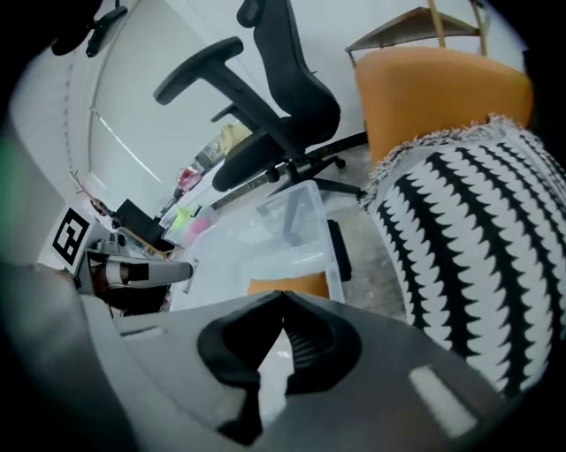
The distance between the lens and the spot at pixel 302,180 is 0.701 metres.
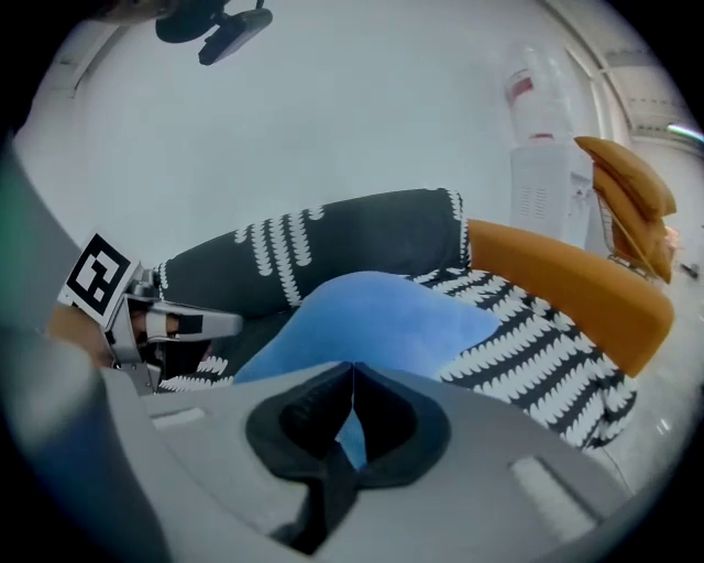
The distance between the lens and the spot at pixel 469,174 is 0.492 metres.
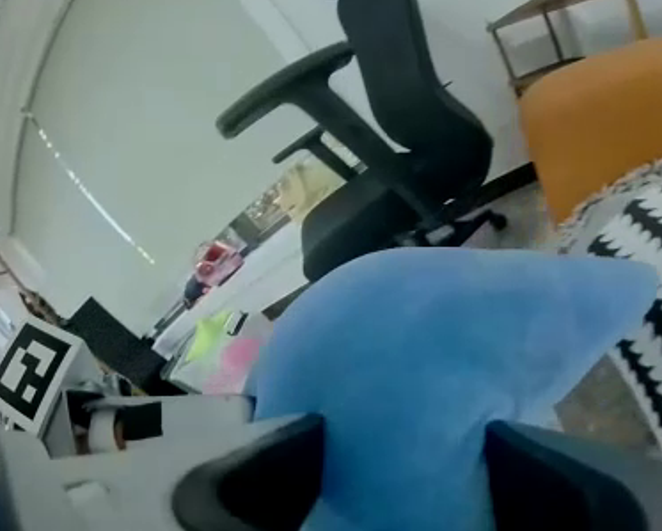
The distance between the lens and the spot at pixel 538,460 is 0.041 metres.
